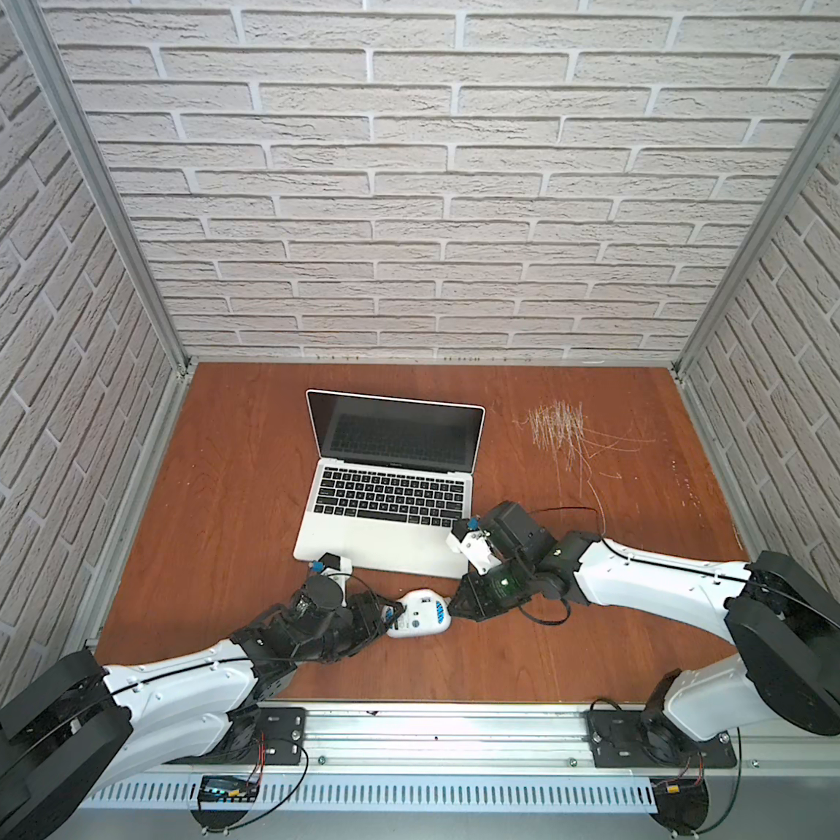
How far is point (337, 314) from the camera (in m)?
1.172
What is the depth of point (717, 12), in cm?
74.3
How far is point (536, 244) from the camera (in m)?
1.039
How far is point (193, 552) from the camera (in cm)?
93.8
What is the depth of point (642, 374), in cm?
122.4
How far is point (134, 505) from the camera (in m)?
1.040
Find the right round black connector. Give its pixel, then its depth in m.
(682, 804), 0.712 m
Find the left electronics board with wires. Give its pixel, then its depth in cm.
(212, 789), 73.7 cm
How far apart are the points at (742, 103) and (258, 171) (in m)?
0.798
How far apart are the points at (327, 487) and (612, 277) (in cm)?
71.9
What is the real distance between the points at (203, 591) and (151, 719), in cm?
41.7
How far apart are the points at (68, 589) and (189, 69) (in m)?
0.846
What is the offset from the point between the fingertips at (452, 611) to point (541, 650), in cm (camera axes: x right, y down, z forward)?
14.1, 6.3, 0.2
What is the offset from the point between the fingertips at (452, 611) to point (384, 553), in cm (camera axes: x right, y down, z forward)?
-11.0, -6.3, 10.4
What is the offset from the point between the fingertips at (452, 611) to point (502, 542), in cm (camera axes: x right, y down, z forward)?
5.7, -13.9, -12.5
